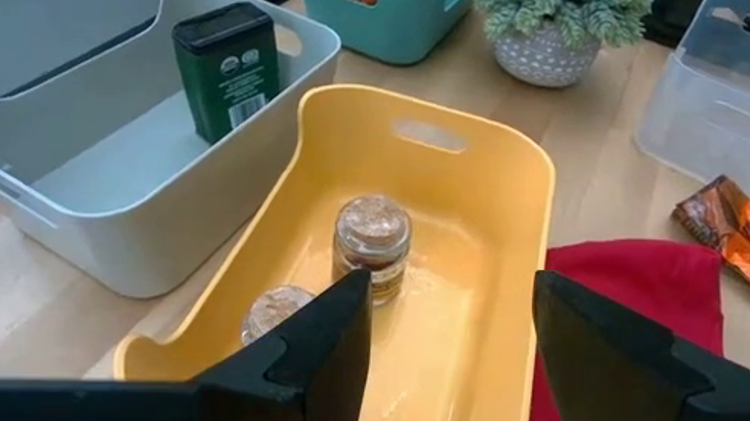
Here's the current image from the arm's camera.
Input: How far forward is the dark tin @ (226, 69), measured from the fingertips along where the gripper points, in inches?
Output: 8.8 in ahead.
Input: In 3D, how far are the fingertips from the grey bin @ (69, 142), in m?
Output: Approximately 0.309 m.
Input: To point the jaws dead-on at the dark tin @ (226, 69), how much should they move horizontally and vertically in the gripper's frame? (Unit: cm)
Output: In the gripper's own frame, pointing the fingers straight at the dark tin @ (226, 69) calls for a shift of 11.6 cm left and 3.2 cm up.
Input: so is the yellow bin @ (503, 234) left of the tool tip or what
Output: No
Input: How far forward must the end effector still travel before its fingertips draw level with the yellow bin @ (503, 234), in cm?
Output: It's 17.5 cm.
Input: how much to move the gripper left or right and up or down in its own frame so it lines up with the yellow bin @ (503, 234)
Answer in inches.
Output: It's 2.2 in right and 2.3 in down in the gripper's frame.
